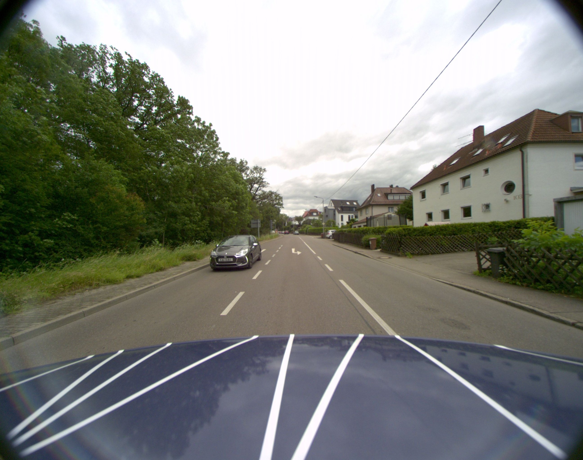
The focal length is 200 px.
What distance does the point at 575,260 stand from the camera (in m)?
4.73

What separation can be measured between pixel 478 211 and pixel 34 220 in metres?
28.3

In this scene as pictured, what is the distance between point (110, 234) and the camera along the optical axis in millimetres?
11211

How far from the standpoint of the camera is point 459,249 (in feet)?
36.9

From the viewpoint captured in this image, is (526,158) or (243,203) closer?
(526,158)

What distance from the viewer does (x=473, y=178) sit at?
18.2m

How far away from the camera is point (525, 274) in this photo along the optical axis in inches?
210

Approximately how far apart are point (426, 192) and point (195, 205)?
87.3 feet

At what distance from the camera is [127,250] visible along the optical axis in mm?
12534

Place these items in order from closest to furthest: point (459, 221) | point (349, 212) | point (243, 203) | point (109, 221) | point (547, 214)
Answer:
point (109, 221) → point (547, 214) → point (459, 221) → point (243, 203) → point (349, 212)

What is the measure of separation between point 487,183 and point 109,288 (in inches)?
973

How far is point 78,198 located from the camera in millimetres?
10158

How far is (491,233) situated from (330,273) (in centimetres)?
1042

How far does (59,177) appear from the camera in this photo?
1045 centimetres

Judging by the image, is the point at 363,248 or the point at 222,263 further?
the point at 363,248

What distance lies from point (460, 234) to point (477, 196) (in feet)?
32.0

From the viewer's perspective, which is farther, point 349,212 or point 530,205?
point 349,212

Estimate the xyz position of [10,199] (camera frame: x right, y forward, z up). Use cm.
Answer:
(-1219, 884, 141)

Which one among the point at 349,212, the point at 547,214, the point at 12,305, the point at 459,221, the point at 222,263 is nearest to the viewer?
the point at 12,305

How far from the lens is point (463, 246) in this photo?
11246 mm

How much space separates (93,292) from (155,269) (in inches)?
99.1

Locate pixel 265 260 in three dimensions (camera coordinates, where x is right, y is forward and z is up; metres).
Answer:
(-1.60, 12.10, -1.65)

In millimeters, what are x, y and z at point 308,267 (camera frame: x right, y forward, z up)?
(711, 9233, -1607)
